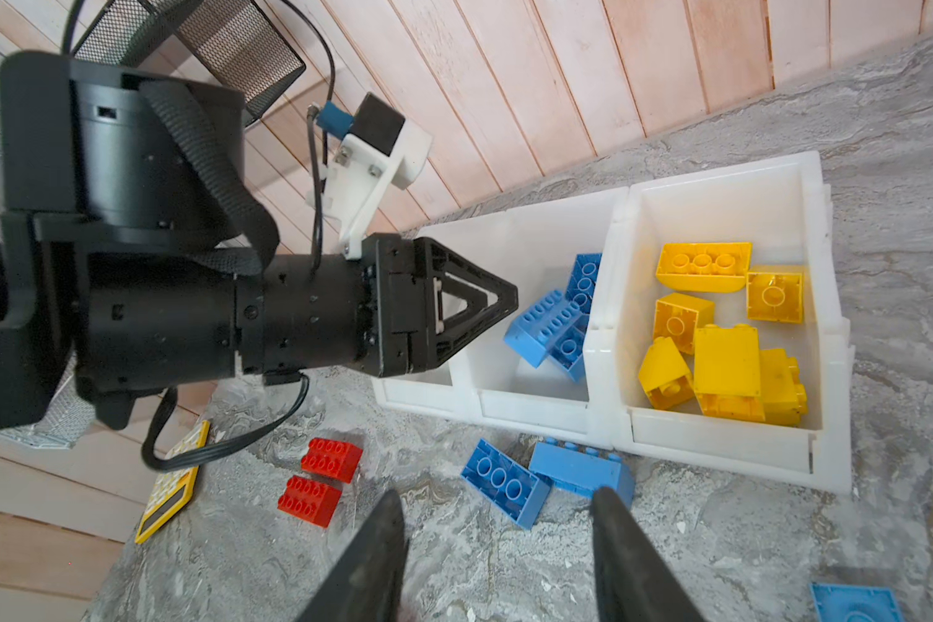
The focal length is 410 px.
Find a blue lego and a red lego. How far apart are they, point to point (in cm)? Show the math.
Blue lego: at (510, 486), depth: about 30.2 cm
Red lego: at (332, 459), depth: about 42.0 cm
Offset in the image plane: about 17.8 cm
Depth offset = 42.0 - 30.2 = 11.8 cm
Straight-line distance = sqrt(offset in the image plane^2 + depth offset^2) = sqrt(17.8^2 + 11.8^2) = 21.4 cm
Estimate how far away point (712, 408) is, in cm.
23.9
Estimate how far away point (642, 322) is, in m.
0.299
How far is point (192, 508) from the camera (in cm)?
52.8
